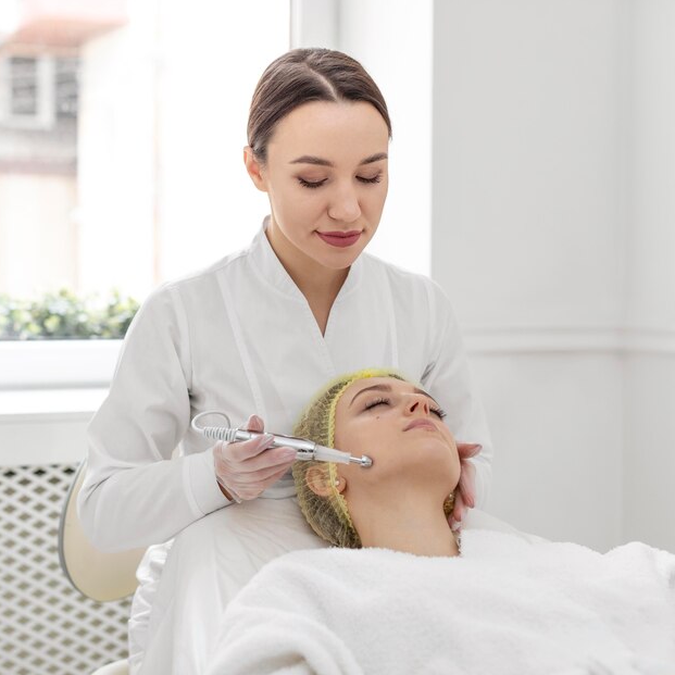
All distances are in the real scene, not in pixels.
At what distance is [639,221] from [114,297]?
1.27 metres

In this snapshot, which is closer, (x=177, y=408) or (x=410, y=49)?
(x=177, y=408)

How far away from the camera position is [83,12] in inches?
101

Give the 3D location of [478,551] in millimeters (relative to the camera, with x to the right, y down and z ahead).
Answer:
(196, 297, 1481)

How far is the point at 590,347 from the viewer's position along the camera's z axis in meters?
2.40

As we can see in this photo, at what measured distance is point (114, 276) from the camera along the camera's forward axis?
2652mm

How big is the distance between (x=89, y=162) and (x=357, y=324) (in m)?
1.22

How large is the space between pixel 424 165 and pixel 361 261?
1.91ft

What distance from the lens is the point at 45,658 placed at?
92.2 inches

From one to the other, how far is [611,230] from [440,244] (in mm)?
438

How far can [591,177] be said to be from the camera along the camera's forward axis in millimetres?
2369

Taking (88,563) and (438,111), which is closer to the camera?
(88,563)

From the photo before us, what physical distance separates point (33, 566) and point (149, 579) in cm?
77

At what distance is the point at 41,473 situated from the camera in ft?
7.73

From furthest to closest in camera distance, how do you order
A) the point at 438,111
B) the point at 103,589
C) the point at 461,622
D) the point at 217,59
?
the point at 217,59
the point at 438,111
the point at 103,589
the point at 461,622

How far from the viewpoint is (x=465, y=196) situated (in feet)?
7.36

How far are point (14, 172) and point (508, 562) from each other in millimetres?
1687

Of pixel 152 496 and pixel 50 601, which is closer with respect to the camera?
pixel 152 496

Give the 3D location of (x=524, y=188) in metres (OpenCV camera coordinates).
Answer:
(0.40, -0.32, 2.29)

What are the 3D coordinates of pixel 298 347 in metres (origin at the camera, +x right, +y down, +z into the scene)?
(-0.06, 0.01, 1.62)

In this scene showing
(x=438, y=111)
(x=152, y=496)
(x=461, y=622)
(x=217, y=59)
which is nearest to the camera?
(x=461, y=622)

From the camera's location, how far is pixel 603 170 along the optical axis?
238cm

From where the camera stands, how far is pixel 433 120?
220cm
